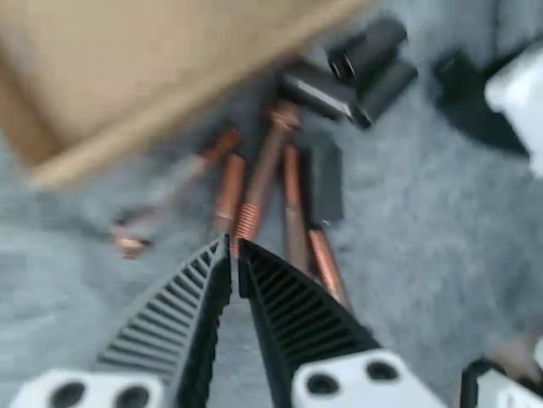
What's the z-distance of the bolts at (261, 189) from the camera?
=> I'd say 17.3 centimetres.
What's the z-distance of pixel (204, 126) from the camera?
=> I'd say 17.9 centimetres.
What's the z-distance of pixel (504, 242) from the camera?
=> I'd say 19.8 centimetres.
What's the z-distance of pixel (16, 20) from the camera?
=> I'd say 16.9 centimetres.
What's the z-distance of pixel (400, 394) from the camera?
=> I'd say 6.9 centimetres.
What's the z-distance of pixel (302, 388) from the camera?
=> I'd say 7.0 centimetres.
